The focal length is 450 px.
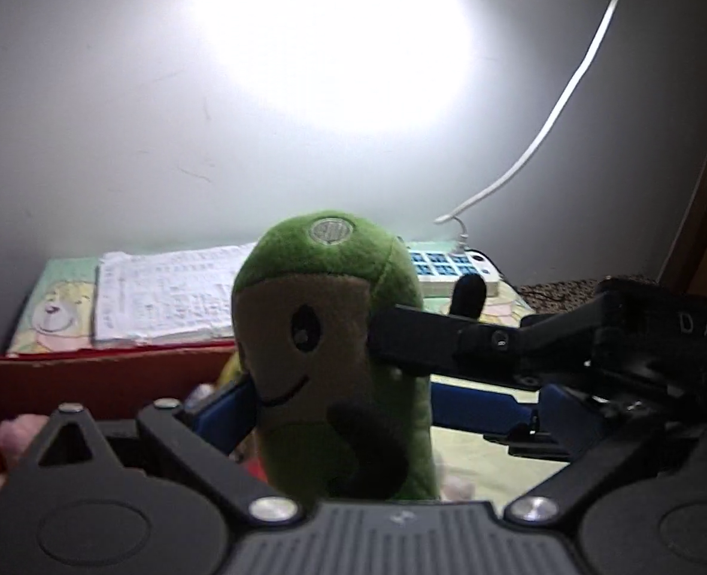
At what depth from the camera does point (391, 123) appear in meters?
0.690

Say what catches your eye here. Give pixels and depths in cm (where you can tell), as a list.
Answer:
- handwritten notebook (164,297): 53.7 cm
- white power strip (452,265)
- open red box (92,369): 28.4 cm
- green plush toy (331,351): 12.3 cm

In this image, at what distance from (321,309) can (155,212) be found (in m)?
0.600

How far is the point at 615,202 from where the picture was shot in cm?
99.1

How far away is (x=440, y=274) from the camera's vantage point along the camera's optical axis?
674 mm

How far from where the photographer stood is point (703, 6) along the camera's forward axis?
0.730 metres

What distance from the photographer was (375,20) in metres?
0.584

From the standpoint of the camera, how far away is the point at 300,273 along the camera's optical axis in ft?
0.403

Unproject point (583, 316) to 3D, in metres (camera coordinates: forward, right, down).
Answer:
(0.102, 0.058, 0.008)

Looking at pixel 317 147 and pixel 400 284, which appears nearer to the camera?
pixel 400 284

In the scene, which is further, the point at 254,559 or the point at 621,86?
the point at 621,86

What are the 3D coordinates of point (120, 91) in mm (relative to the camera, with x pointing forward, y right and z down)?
(518, -335, -265)

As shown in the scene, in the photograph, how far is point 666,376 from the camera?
88 millimetres

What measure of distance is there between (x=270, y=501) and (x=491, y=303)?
0.657m

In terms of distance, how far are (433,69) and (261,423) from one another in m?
0.677

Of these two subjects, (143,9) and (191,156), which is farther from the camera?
(191,156)

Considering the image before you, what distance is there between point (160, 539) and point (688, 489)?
8.1 cm

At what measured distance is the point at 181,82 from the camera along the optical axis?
545 millimetres
